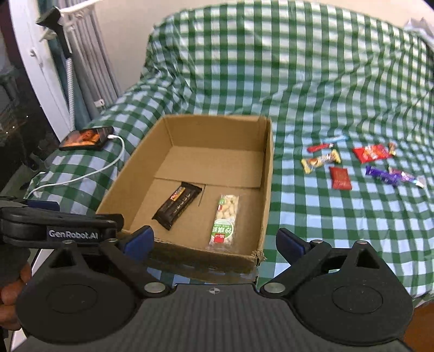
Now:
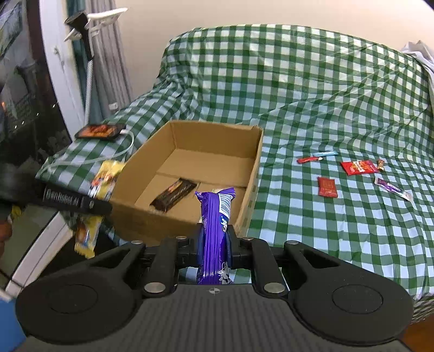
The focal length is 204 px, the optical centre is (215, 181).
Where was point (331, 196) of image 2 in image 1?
[346, 189]
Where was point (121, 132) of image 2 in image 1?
[109, 137]
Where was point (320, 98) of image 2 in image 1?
[326, 78]
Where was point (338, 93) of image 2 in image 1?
[344, 72]
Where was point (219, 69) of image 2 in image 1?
[211, 52]
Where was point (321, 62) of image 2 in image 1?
[324, 40]
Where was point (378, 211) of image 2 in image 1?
[394, 202]
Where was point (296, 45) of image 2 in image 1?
[295, 22]
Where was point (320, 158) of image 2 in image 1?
[331, 145]
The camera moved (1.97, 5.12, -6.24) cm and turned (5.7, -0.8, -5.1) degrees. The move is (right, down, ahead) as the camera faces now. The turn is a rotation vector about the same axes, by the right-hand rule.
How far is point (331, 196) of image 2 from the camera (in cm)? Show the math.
Same point in image 1: (346, 189)
Lens distortion: too large to triangulate
Estimated depth ≈ 47.9 cm
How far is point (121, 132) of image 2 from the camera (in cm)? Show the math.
Same point in image 1: (109, 137)
Lens distortion: too large to triangulate
Estimated depth ≈ 49.2 cm
